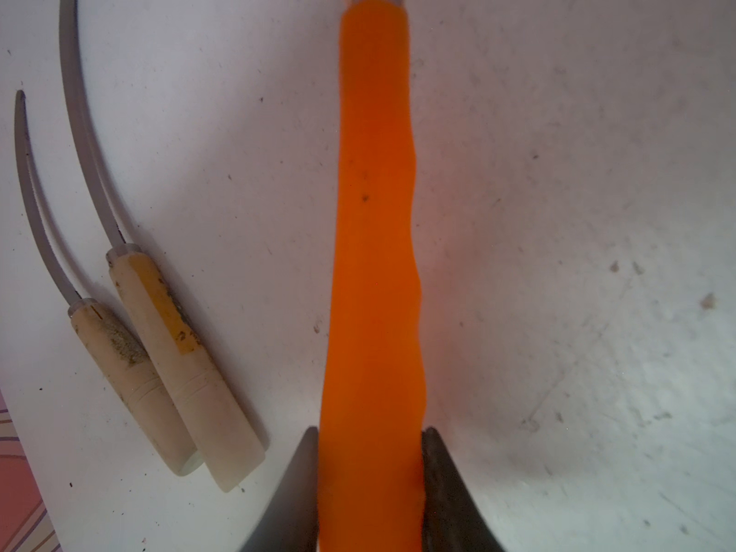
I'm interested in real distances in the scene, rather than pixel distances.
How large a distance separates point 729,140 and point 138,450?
33.0 cm

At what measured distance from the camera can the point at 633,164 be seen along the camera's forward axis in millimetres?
78

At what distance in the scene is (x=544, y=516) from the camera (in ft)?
0.335

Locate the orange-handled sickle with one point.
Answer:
(372, 239)

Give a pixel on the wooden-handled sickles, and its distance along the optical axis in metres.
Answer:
(203, 382), 0.151 metres

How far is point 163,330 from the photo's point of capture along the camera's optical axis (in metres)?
0.154

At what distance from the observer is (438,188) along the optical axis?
99 millimetres

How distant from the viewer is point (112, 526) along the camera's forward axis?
270 mm

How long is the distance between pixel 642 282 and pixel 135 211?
23.2cm

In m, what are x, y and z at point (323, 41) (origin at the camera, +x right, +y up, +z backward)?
(-0.016, 0.079, -0.109)

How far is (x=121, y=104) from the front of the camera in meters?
0.169

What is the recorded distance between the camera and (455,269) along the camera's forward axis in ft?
0.332

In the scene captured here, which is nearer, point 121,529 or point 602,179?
point 602,179

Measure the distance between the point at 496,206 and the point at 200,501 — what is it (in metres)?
0.238

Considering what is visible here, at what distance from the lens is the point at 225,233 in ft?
0.483

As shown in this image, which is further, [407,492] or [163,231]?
[163,231]

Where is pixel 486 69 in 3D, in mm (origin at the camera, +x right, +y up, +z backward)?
(34, 56, -88)

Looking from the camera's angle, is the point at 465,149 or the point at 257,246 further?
the point at 257,246

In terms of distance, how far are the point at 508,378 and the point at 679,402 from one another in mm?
41
